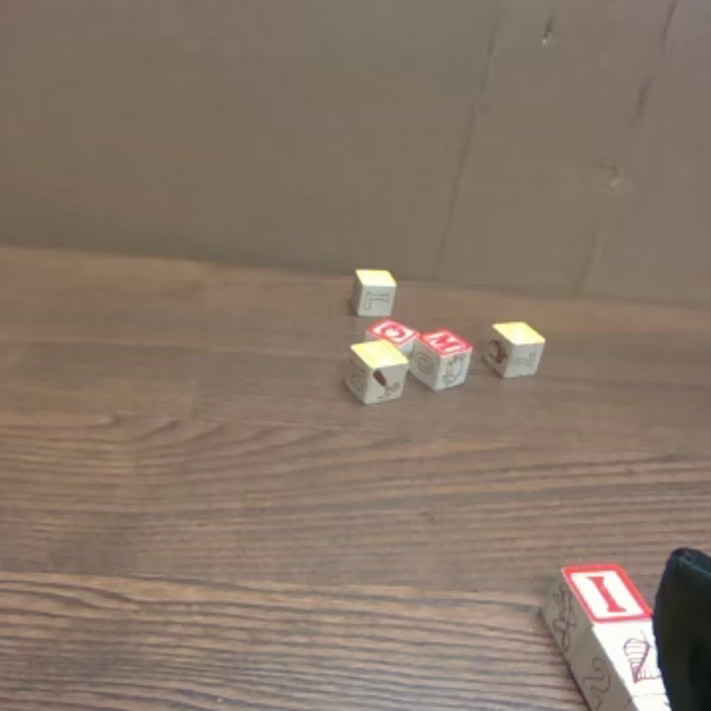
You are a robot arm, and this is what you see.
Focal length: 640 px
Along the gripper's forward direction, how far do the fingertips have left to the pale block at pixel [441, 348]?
I'd say 33 cm.

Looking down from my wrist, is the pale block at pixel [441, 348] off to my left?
No.

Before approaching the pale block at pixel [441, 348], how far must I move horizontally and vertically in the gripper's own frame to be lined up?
Move the gripper 9 cm right and 12 cm down.

